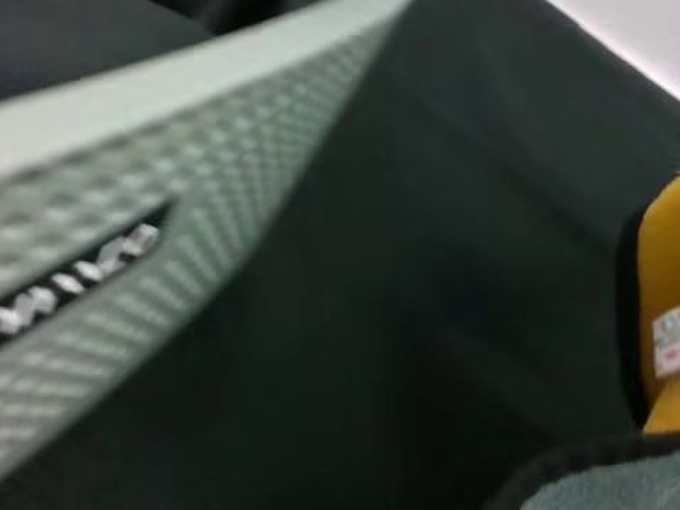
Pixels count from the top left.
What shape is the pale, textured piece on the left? It is roughly a long wedge that tapers to a point toward the top.
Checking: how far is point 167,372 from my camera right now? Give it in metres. Around 0.316 m
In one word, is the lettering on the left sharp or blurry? Blurry
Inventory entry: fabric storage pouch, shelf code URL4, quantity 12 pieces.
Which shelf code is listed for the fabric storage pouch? Shelf code URL4
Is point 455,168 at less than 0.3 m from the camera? No
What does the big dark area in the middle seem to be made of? It seems to be made of fabric.
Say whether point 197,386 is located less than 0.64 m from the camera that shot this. Yes
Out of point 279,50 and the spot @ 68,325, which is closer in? Point 279,50
